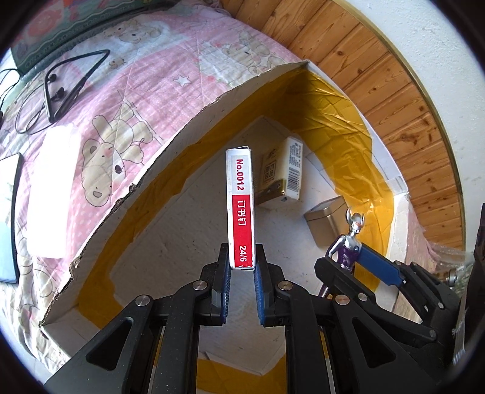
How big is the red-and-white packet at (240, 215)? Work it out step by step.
Physical size ≈ 6.7 cm
Edge pixels: (238, 148), (242, 268)
Apparent size = √((242 − 238)² + (268 − 148)²) = 120 px
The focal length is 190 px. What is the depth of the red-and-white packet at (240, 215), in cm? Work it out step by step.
Distance = focal length × physical size ÷ apparent size = 190 × 6.7 ÷ 120 = 10.6 cm
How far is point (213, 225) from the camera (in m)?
0.196
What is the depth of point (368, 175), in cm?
21.8
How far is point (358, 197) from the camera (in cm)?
25.5
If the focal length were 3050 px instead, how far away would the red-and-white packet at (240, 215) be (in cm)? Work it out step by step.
Distance = focal length × physical size ÷ apparent size = 3050 × 6.7 ÷ 120 = 170.3 cm
